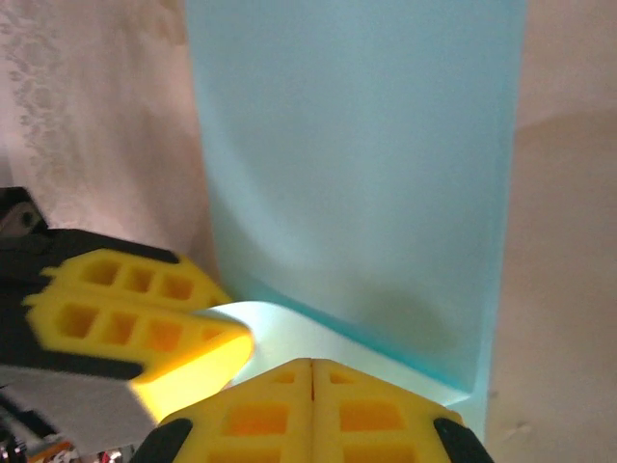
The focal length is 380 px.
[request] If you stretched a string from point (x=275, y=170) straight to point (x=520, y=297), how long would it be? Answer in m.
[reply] About 0.069 meters
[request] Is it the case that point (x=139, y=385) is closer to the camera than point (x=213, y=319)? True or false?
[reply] True
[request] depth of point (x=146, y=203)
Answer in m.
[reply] About 0.182 meters
